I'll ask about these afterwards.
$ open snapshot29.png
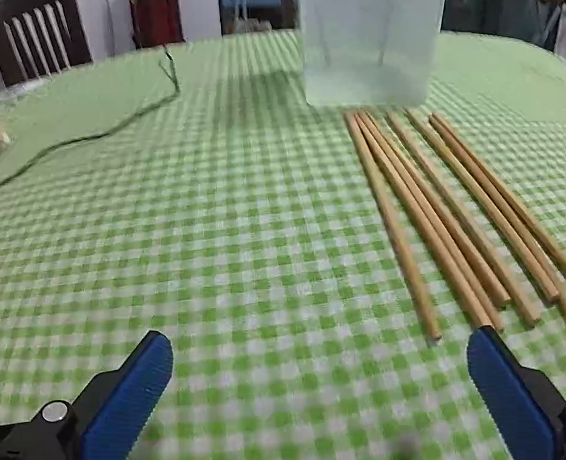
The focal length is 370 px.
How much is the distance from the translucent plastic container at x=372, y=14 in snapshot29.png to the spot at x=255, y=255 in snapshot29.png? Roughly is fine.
about 241 millimeters
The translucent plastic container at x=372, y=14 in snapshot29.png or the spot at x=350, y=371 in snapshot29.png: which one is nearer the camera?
the spot at x=350, y=371 in snapshot29.png
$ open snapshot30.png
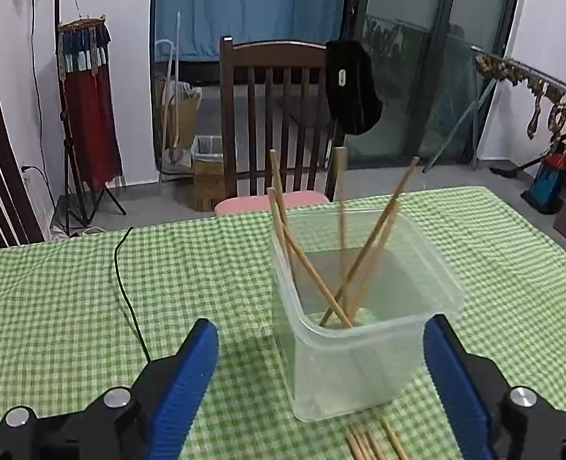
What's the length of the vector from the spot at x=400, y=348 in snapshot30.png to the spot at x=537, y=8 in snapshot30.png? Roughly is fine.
about 2866 millimeters
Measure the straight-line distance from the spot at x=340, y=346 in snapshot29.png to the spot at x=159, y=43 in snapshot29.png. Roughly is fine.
about 1707 millimeters
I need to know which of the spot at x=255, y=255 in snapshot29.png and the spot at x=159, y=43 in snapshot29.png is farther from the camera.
the spot at x=159, y=43 in snapshot29.png
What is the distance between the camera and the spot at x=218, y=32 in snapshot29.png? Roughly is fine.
about 1768 millimeters
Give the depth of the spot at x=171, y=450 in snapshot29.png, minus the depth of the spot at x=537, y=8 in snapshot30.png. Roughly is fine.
-1729 millimeters
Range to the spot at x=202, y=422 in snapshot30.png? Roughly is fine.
about 354 millimeters
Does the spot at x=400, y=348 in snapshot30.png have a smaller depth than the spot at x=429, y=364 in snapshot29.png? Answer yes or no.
no
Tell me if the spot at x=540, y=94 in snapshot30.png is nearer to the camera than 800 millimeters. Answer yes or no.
no
